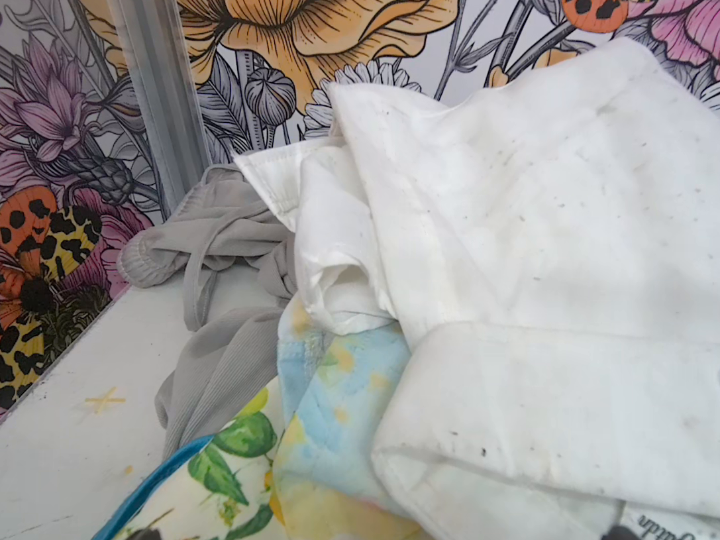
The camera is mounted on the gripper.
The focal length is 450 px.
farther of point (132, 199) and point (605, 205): point (132, 199)
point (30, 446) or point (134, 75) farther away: point (134, 75)
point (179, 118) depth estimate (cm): 46
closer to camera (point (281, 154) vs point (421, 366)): point (421, 366)
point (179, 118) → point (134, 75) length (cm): 5
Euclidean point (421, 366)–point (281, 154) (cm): 12
